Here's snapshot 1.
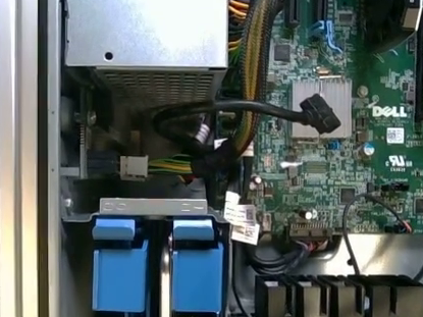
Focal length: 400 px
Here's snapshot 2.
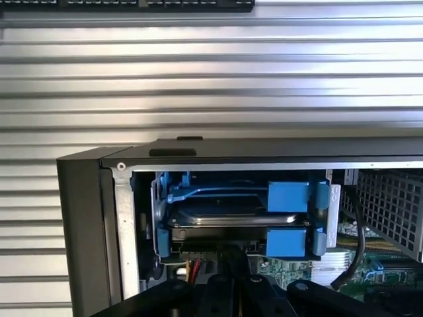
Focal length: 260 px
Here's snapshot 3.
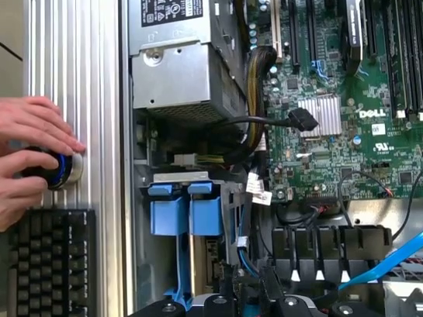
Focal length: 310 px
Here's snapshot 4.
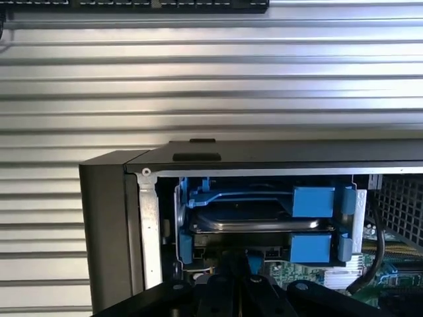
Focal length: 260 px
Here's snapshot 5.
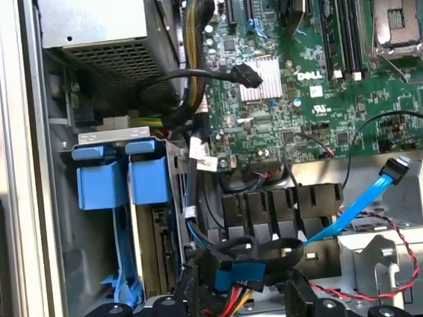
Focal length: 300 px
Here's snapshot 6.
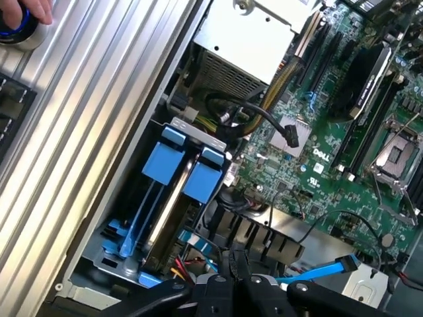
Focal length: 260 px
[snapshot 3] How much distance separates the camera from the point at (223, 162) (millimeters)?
Estimated at 301 millimetres.
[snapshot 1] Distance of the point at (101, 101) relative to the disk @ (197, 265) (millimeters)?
Straight line: 89 millimetres.
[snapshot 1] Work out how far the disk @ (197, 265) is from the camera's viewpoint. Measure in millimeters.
164 millimetres or so.
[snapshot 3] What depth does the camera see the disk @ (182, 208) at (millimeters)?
About 241 millimetres from the camera.
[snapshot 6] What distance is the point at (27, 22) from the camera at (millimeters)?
Around 292 millimetres.
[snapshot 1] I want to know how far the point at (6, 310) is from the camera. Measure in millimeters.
Roughly 306 millimetres from the viewpoint.
